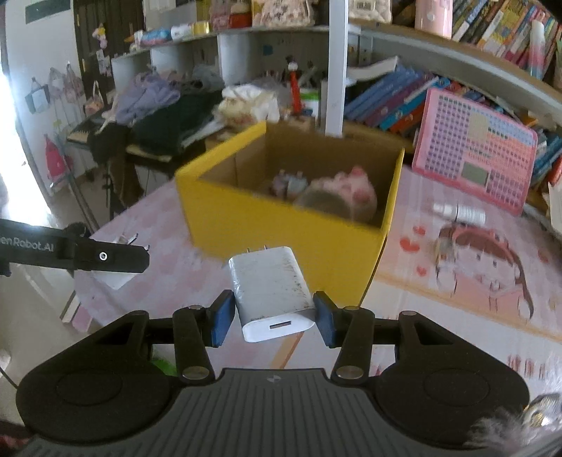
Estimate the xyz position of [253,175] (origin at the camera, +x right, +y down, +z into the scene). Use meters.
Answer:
(-0.032, -0.101, 0.450)

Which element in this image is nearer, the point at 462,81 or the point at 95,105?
the point at 462,81

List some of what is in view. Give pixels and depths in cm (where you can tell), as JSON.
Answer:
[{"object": "pink plush", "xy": [348, 190]}, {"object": "yellow box", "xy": [281, 229], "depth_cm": 25.8}, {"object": "bigger charger", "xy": [272, 288], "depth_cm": 12.6}]

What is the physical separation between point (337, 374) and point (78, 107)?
270.9 cm

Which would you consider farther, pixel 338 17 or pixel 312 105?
pixel 312 105

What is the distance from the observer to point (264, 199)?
24.5 cm

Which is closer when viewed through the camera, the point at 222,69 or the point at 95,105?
the point at 222,69

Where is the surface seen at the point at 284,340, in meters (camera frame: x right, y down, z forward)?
(0.014, 0.111, 0.260)

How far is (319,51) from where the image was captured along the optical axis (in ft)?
2.437

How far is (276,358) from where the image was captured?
0.802 feet

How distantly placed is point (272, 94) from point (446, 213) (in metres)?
0.452

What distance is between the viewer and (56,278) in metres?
1.224

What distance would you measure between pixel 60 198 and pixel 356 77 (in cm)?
262.4

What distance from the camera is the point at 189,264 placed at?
34.0 centimetres

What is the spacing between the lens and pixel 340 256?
242 millimetres

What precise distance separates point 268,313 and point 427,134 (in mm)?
584

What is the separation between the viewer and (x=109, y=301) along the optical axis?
294 millimetres

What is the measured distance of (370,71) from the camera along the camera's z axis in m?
0.509
